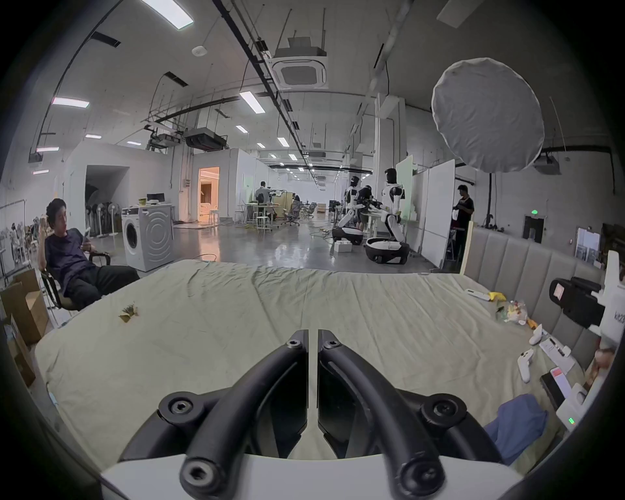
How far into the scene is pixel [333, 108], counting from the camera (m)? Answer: 5.409 metres from the camera.
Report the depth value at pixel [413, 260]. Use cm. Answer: Estimated at 303.7 centimetres.
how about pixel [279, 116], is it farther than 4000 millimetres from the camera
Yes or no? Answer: Yes
